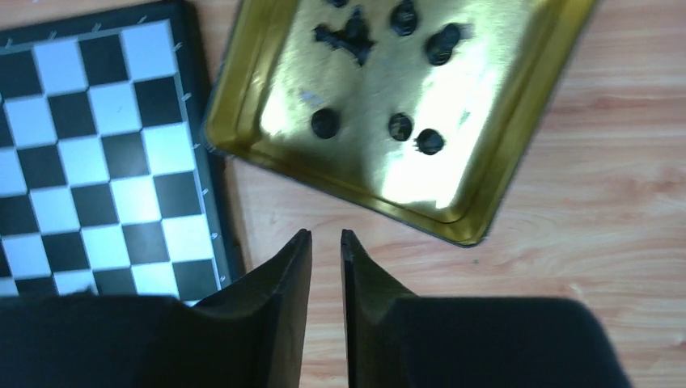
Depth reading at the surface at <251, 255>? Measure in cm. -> It's roughly 26.1 cm from the lens.
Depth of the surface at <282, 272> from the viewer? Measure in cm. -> Roughly 9.5 cm.
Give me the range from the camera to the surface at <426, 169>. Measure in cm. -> I'd say 23.8 cm.
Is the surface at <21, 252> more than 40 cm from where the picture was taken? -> no
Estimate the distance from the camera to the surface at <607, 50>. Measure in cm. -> 21.7 cm.
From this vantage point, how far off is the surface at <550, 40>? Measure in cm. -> Looks like 21.5 cm.
